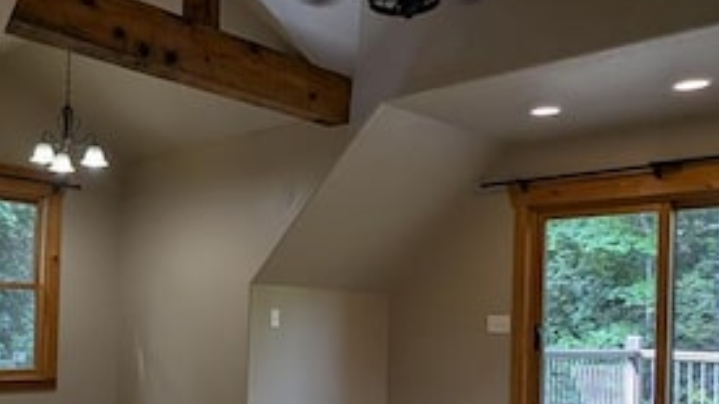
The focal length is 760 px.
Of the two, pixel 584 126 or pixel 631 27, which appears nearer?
pixel 631 27

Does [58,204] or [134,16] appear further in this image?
[58,204]

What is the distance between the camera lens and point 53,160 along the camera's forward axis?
4.68 meters

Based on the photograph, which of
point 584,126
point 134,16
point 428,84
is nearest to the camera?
point 134,16

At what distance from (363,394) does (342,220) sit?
1.67 metres

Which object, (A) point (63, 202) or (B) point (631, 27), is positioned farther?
(A) point (63, 202)

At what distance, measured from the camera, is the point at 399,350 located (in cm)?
651

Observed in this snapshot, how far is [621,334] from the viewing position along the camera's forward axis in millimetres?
5817

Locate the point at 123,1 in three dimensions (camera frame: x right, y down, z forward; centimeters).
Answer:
(-114, -96, 367)

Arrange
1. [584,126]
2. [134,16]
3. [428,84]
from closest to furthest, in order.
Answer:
[134,16] → [428,84] → [584,126]

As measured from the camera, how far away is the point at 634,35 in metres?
4.08

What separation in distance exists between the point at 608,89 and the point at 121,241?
3.89m

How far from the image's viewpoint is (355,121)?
5027 mm

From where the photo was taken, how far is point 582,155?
229 inches

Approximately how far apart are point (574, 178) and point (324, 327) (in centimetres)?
208

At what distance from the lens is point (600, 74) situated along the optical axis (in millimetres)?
4512

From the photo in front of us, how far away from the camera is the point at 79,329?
6.03 meters

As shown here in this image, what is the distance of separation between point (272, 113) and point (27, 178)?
212 cm

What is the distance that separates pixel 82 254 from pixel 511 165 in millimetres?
3483

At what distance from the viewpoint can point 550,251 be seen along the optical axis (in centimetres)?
603

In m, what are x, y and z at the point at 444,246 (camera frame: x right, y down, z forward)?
(0.63, 0.38, 6.36)

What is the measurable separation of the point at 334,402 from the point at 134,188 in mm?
2479

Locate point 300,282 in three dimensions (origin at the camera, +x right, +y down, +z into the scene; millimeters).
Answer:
(-463, 624, 5812)
